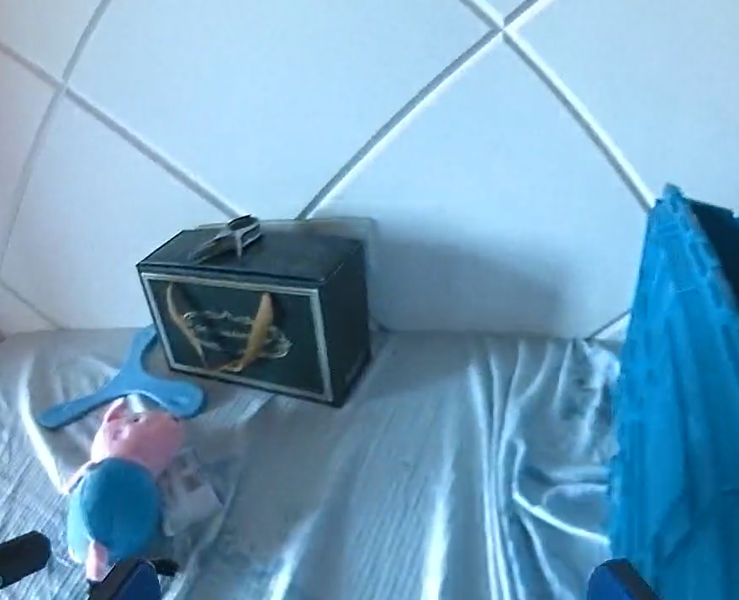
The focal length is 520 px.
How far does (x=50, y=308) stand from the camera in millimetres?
830

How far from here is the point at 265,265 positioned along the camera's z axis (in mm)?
574

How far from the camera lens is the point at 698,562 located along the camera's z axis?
161mm

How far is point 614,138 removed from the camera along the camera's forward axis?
568 mm

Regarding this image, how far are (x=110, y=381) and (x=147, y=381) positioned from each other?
0.080 m

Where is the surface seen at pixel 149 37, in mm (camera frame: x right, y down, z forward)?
(-280, -359, 576)

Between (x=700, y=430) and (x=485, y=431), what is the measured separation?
1.198 feet

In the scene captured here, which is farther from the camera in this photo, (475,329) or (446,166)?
(475,329)

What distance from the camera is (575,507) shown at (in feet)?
1.508

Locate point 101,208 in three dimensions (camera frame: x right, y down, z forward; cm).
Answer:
(-40.5, -15.7, 71.6)

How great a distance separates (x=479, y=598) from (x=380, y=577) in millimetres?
94

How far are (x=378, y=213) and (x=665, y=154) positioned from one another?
37.9cm

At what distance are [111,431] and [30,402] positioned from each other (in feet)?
1.017

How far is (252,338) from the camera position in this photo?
1.897 feet

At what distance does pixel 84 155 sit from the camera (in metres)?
0.671

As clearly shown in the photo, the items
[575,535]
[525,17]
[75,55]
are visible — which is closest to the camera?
[575,535]

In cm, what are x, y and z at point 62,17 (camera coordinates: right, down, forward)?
(-41.8, -42.6, 55.9)

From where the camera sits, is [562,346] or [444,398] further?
[562,346]

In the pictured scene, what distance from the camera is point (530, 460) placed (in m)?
0.517

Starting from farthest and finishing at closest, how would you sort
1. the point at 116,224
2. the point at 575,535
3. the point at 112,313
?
the point at 112,313, the point at 116,224, the point at 575,535

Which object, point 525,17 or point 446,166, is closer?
point 525,17

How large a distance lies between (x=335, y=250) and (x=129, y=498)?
0.351m

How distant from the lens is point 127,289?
31.02 inches
